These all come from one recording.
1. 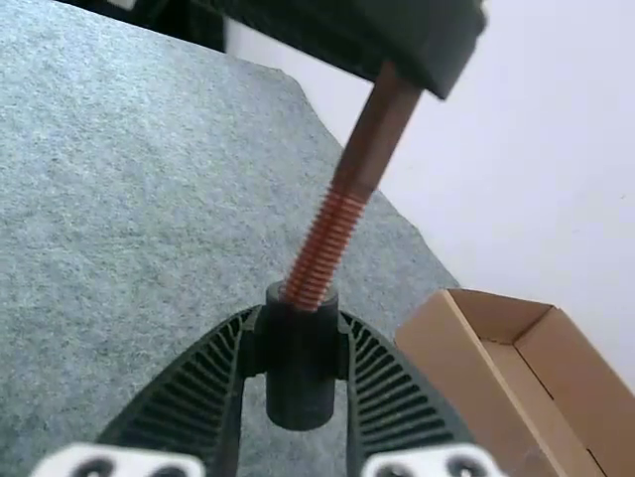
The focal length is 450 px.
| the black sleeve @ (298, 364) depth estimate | 11.9 centimetres |
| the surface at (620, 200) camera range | 42.4 centimetres |
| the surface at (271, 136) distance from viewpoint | 55.4 centimetres |
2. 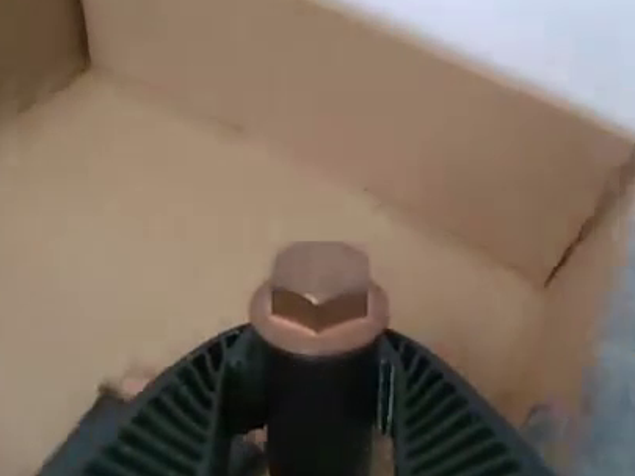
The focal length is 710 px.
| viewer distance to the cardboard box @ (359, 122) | 22.2 centimetres |
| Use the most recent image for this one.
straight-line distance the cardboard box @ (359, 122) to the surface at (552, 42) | 6.7 centimetres |
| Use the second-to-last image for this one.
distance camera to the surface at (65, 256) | 27.7 centimetres |
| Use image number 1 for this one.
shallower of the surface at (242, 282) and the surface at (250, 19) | the surface at (250, 19) |
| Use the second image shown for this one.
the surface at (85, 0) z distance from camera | 23.9 centimetres |
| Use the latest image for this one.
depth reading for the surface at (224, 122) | 25.1 centimetres |
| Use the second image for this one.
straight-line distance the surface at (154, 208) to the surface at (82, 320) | 4.4 centimetres |
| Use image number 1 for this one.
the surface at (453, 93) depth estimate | 54.0 centimetres |
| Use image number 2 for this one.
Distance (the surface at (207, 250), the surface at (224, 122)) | 5.2 centimetres |
